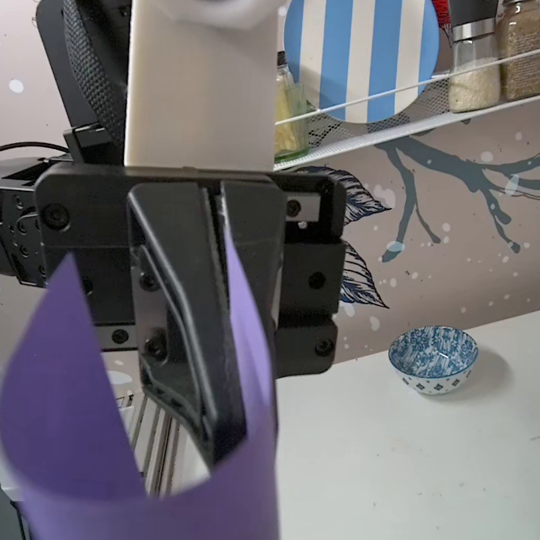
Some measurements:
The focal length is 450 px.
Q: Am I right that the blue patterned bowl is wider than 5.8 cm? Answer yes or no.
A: yes
